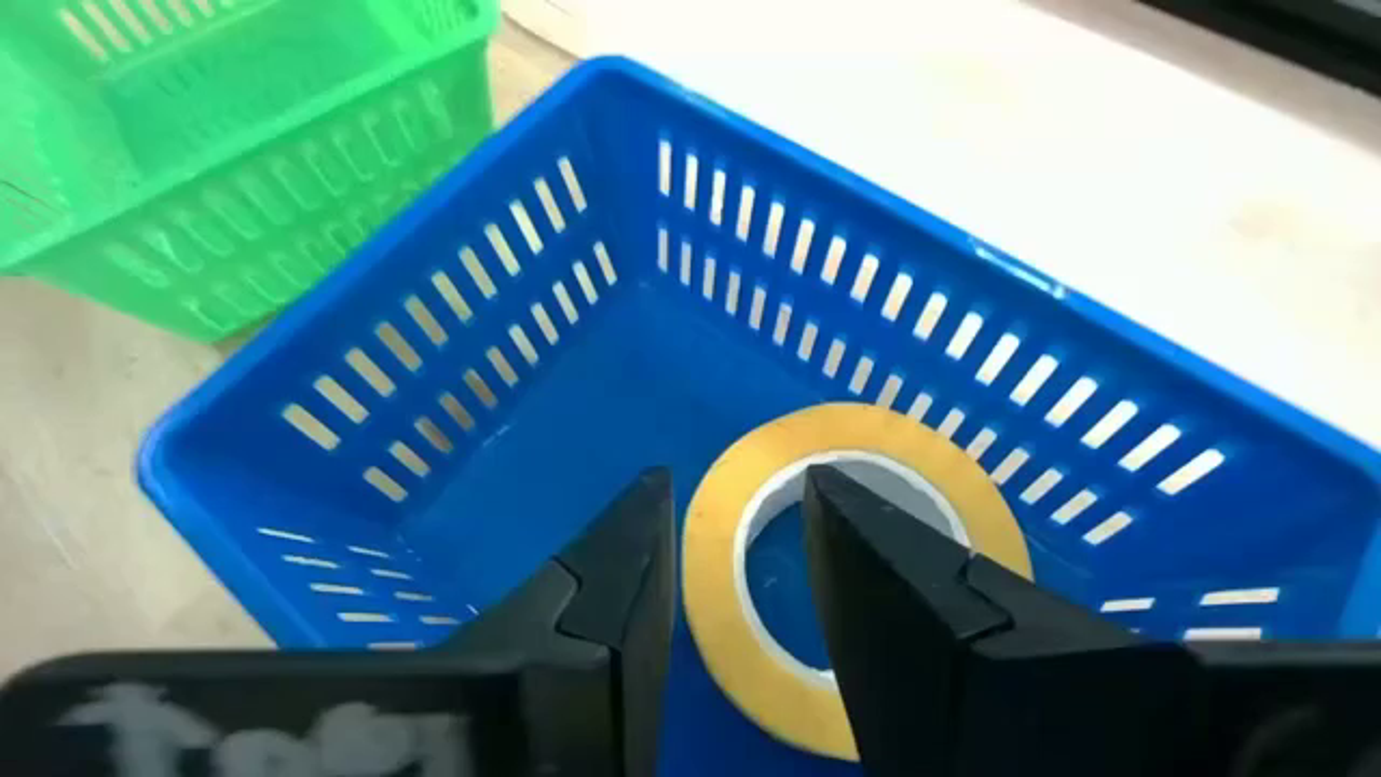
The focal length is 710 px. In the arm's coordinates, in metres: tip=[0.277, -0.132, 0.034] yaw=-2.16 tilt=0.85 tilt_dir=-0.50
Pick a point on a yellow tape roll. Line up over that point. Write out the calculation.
Yellow tape roll: pixel (726, 564)
Where the gripper would land: (754, 547)
Error right in the image ≈ -0.005 m
Error up in the image ≈ -0.003 m
Image right, in the arm's axes = (cos(yaw), sin(yaw)) = (cos(-2.16), sin(-2.16)) = (-0.556, -0.831)
Image up, in the arm's axes = (-sin(yaw), cos(yaw)) = (0.831, -0.556)
Move = error right × image right + error up × image up = -0.005 × (-0.556, -0.831) + (-0.003) × (0.831, -0.556) = (0.000, 0.006) m
Target = tip + move = (0.277, -0.132) + (0.000, 0.006) = (0.277, -0.126) m
Distance to move = √(0.000² + 0.006²) = 0.006 m
Already lined up (within 0.02 m)? 0.006 < 0.02, so yes
